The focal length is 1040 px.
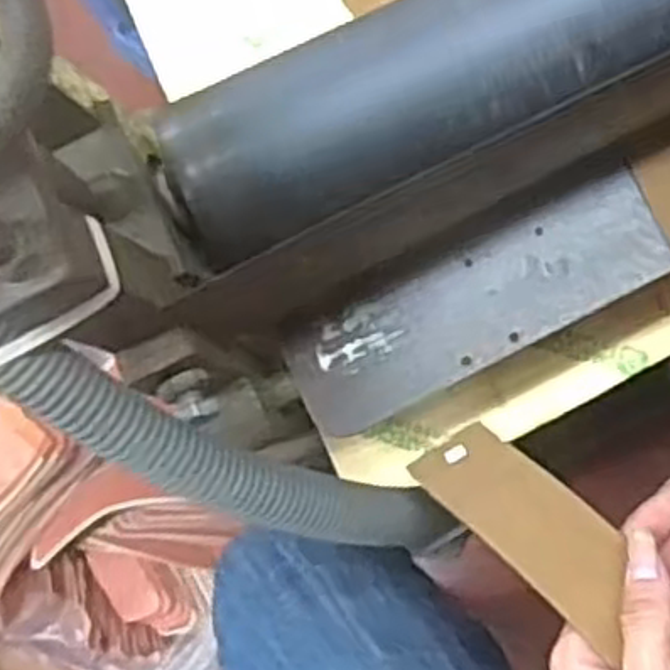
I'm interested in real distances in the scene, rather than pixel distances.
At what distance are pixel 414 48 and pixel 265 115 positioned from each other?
63mm

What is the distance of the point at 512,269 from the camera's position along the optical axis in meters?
0.460

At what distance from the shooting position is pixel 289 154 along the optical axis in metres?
0.403

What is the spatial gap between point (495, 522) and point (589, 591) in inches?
1.89

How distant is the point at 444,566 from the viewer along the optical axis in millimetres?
545

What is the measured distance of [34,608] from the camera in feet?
3.562

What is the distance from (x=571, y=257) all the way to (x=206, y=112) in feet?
0.558

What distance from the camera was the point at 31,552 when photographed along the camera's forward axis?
0.907 m

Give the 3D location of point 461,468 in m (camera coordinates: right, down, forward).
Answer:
(0.055, 0.056, 0.452)

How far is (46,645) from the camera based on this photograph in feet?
3.480

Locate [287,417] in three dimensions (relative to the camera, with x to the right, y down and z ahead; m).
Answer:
(-0.019, 0.036, 0.495)

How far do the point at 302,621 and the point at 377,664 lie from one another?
0.041m

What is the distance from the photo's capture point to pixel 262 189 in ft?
1.324

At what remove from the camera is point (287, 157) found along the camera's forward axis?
40.3cm

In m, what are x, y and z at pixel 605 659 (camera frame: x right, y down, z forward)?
(0.101, 0.118, 0.393)

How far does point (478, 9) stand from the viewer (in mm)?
399

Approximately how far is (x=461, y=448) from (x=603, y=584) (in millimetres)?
85
